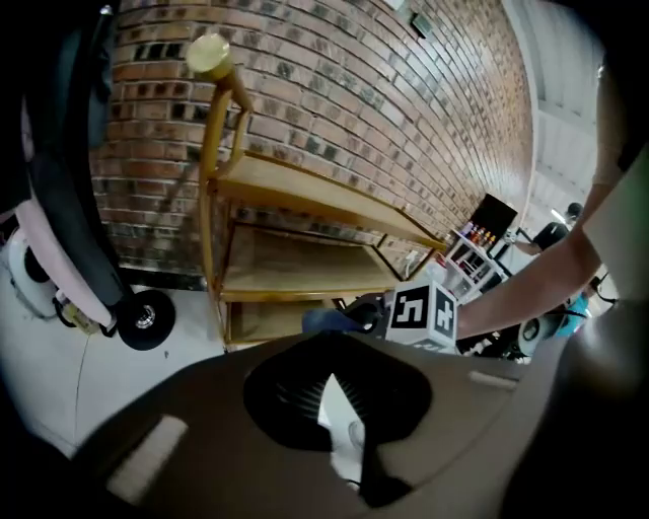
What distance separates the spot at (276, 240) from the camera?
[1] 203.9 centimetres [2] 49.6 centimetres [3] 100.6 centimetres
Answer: [2]
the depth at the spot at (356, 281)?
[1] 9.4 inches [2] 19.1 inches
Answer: [2]
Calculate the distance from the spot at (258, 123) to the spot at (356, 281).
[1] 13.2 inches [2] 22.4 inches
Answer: [2]
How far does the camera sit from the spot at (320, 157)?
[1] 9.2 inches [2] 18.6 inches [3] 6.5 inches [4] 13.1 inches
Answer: [2]
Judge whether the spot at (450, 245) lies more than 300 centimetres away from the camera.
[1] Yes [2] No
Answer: [2]
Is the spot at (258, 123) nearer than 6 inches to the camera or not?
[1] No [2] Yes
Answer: [1]
